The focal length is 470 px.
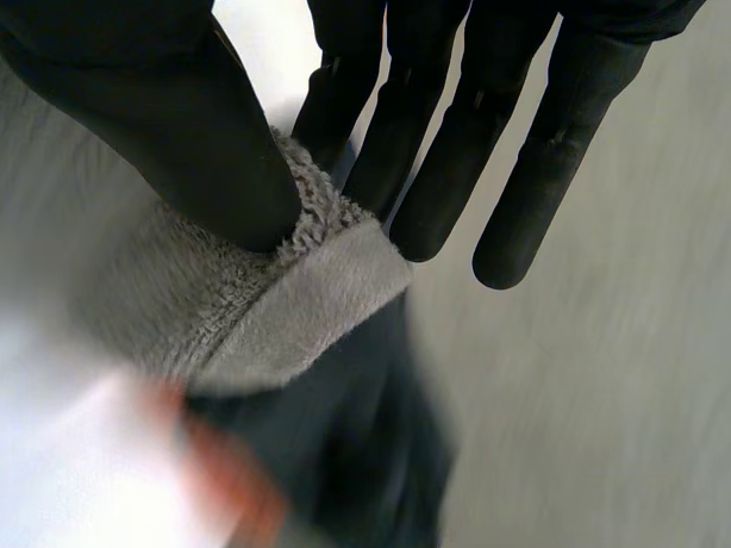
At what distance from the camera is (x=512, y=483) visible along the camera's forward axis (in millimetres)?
788

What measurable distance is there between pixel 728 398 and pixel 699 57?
44.0 centimetres

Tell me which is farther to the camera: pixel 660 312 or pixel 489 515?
pixel 489 515

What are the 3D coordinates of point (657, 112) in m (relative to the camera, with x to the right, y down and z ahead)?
(0.338, -0.187, 0.544)

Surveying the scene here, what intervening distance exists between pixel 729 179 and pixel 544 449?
45.9 cm

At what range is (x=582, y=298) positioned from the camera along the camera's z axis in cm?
64.5

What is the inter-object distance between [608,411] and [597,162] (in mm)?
366

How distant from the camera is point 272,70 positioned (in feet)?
1.392

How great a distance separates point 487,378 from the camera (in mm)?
732

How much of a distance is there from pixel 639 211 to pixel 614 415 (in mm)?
306

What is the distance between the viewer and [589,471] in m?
0.738

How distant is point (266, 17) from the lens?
424 millimetres

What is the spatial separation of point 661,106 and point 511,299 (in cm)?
29.7

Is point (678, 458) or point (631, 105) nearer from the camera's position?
point (631, 105)

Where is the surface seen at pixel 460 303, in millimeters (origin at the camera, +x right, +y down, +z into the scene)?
(140, 43, 700)

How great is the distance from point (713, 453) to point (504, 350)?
0.322m

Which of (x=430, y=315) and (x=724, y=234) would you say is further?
(x=430, y=315)

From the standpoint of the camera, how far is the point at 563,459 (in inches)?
29.28

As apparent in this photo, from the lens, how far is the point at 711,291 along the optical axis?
0.595 meters

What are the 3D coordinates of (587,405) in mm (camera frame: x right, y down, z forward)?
(330, 196, 699)

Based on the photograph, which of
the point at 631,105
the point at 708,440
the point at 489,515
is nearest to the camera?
the point at 631,105

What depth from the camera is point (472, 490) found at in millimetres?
820

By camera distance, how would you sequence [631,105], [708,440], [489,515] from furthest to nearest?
[489,515] → [708,440] → [631,105]
